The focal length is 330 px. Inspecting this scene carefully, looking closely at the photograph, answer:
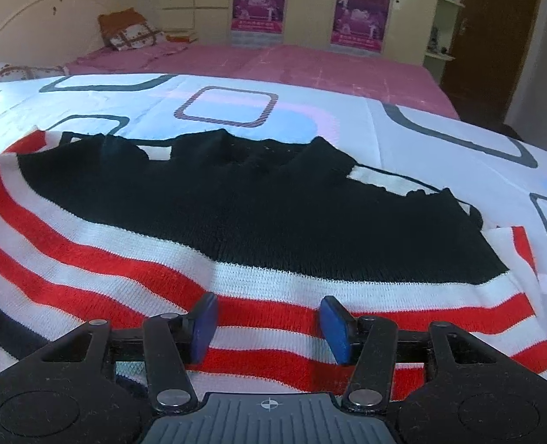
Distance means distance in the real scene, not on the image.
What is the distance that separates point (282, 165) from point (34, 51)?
149.3 centimetres

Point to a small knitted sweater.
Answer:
(253,203)

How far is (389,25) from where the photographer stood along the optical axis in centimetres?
197.4

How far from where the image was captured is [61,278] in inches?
5.80

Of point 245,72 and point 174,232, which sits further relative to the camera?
point 245,72

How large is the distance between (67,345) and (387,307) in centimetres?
14.4

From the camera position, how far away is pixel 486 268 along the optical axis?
17.9 centimetres

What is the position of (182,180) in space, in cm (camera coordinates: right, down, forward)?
(-6.6, -3.0, 22.9)

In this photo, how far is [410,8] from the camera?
1.854 meters

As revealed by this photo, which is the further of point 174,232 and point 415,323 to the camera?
point 174,232

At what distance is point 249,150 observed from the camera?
276 millimetres

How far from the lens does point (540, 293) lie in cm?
17.1

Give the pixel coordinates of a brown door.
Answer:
[492, 18]

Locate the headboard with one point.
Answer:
(8, 24)

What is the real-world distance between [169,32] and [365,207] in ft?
8.414

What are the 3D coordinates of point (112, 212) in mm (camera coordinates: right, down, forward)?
(-102, -6, 189)

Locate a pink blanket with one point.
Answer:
[292,62]

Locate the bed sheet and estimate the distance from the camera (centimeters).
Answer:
(444, 133), 37.5 centimeters

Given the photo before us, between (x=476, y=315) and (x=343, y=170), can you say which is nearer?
(x=476, y=315)

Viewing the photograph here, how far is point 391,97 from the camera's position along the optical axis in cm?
114.1

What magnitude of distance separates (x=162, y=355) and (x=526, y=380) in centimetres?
8.7

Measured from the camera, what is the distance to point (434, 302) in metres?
0.162
